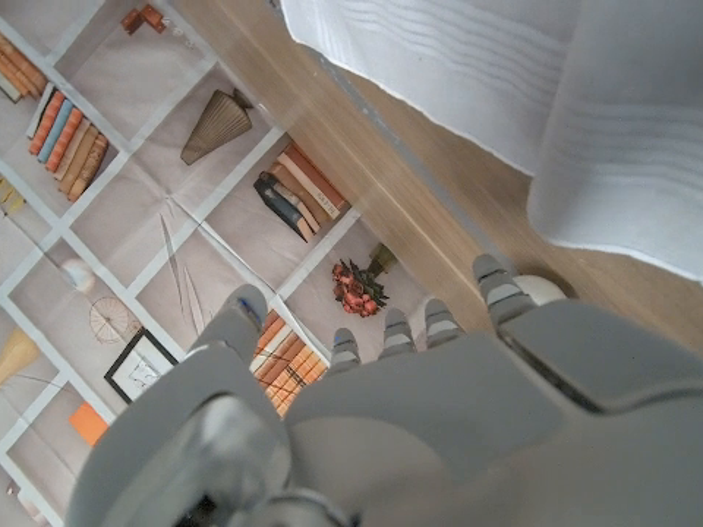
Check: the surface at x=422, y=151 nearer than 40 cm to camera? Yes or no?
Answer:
Yes.
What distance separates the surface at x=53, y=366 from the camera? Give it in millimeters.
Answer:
456 mm.
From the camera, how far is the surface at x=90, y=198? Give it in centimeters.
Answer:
47.4 cm.
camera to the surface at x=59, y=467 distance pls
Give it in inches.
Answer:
17.6 in.
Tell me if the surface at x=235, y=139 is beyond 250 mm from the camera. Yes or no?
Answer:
Yes.
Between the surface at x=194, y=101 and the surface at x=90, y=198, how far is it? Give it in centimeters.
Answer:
21.2 cm.
